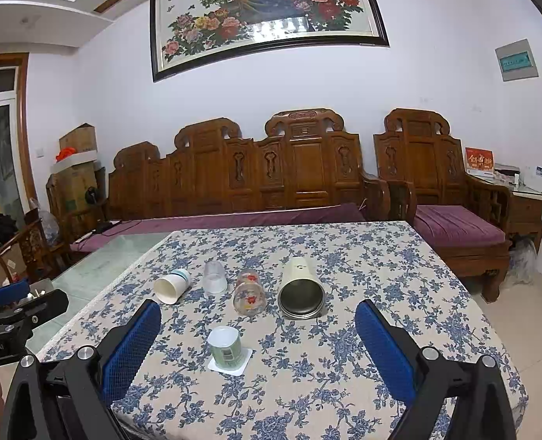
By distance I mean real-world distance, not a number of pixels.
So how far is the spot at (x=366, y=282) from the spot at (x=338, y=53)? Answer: Close to 154.9 cm.
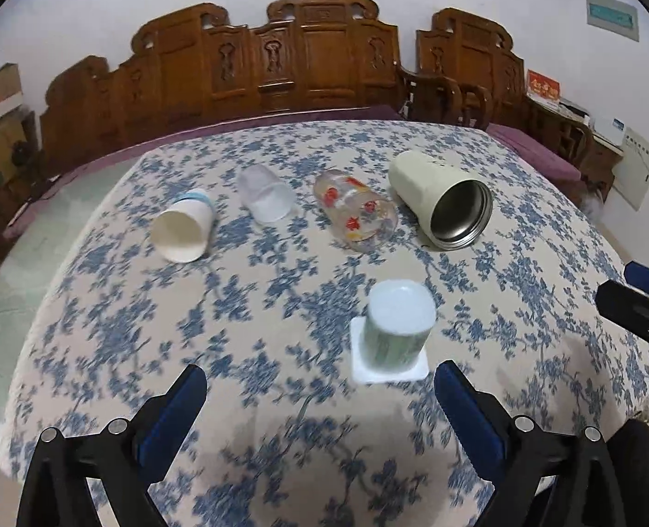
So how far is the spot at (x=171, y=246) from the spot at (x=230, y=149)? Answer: Close to 35.3 cm.
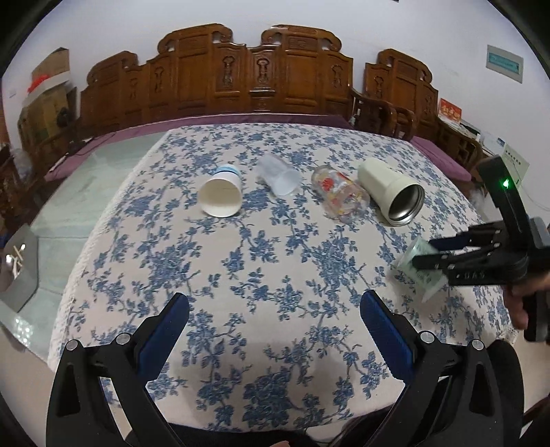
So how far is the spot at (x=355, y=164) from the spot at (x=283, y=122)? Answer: Close to 71.3 cm.
